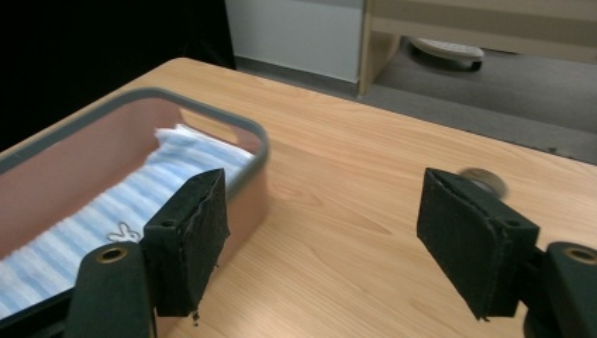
Query: Let me check the distance from point (x=547, y=76) to point (x=507, y=19). Use mm. Digits only.
Result: 697
Query: Tell me the distance from the viewpoint to point (x=507, y=19). Use mm. Digits only.
Result: 1041
Query: What depth does the camera see point (x=23, y=237) at in mm? Digits only.
Result: 283
